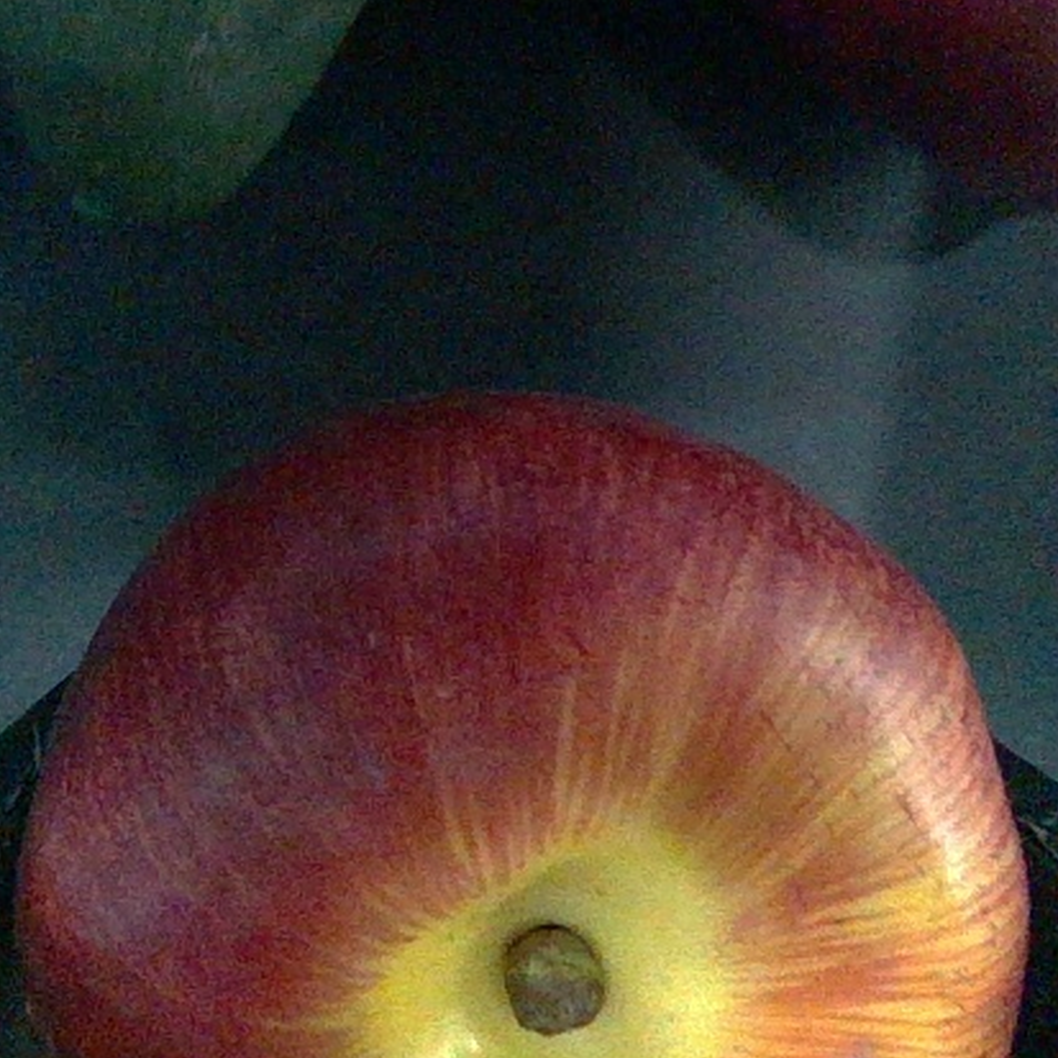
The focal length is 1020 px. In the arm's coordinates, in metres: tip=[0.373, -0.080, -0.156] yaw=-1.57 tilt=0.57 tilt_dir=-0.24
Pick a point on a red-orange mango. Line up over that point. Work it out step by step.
Red-orange mango: pixel (969, 14)
Going straight down, the gripper lands at: (485, 715)
Error right in the image ≈ 0.052 m
Error up in the image ≈ 0.074 m
Image right, in the arm's axes = (cos(yaw), sin(yaw)) = (cos(-1.57), sin(-1.57)) = (0.001, -1.000)
Image up, in the arm's axes = (-sin(yaw), cos(yaw)) = (1.000, 0.001)
Move = error right · image right + error up · image up = 0.052 · (0.001, -1.000) + 0.074 · (1.000, 0.001) = (0.074, -0.052) m
Target = tip + move = (0.373, -0.080) + (0.074, -0.052) = (0.447, -0.132) m
Distance to move = √(0.074² + (-0.052)²) = 0.090 m
Lined up before moving (within 0.02 m)? 0.090 ≥ 0.02, so no
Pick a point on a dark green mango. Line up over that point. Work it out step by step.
Dark green mango: pixel (162, 14)
Going straight down, the gripper lands at: (485, 715)
Error right in the image ≈ -0.034 m
Error up in the image ≈ 0.072 m
Image right, in the arm's axes = (cos(yaw), sin(yaw)) = (cos(-1.57), sin(-1.57)) = (0.001, -1.000)
Image up, in the arm's axes = (-sin(yaw), cos(yaw)) = (1.000, 0.001)
Move = error right · image right + error up · image up = -0.034 · (0.001, -1.000) + 0.072 · (1.000, 0.001) = (0.072, 0.034) m
Target = tip + move = (0.373, -0.080) + (0.072, 0.034) = (0.445, -0.046) m
Distance to move = √(0.072² + 0.034²) = 0.080 m
Lined up before moving (within 0.02 m)? 0.080 ≥ 0.02, so no
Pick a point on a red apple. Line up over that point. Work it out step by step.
Red apple: pixel (482, 680)
Going straight down, the gripper lands at: (485, 715)
Error right in the image ≈ -0.009 m
Error up in the image ≈ 0.010 m
Image right, in the arm's axes = (cos(yaw), sin(yaw)) = (cos(-1.57), sin(-1.57)) = (0.001, -1.000)
Image up, in the arm's axes = (-sin(yaw), cos(yaw)) = (1.000, 0.001)
Move = error right · image right + error up · image up = -0.009 · (0.001, -1.000) + 0.010 · (1.000, 0.001) = (0.010, 0.009) m
Target = tip + move = (0.373, -0.080) + (0.010, 0.009) = (0.383, -0.071) m
Distance to move = √(0.010² + 0.009²) = 0.013 m
Lined up before moving (within 0.02 m)? 0.013 < 0.02, so yes
